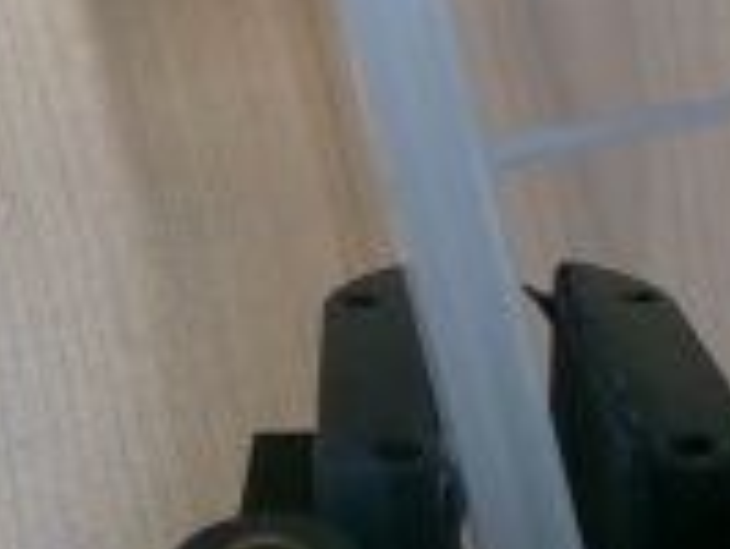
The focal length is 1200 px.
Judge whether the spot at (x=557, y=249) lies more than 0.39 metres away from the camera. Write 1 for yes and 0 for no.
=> 0
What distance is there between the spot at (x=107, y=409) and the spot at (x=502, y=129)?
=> 0.065 metres.
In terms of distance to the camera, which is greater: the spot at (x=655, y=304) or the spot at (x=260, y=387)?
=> The spot at (x=260, y=387).
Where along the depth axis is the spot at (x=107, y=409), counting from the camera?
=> 0.160 metres.
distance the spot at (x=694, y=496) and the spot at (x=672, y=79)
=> 0.102 metres.
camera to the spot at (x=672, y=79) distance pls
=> 0.162 metres.
